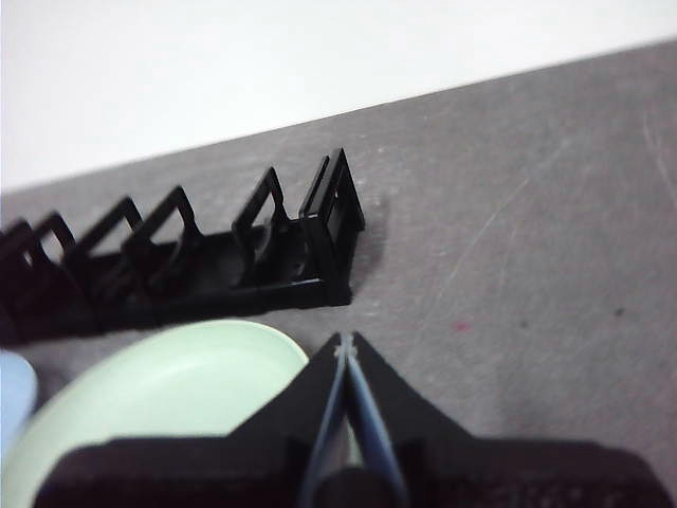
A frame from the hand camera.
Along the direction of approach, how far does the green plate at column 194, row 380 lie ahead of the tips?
Close to 16.1 cm.
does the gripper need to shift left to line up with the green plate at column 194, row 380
Yes
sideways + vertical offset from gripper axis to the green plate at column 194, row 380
It's 10.5 cm left and 12.9 cm down in the gripper's frame.
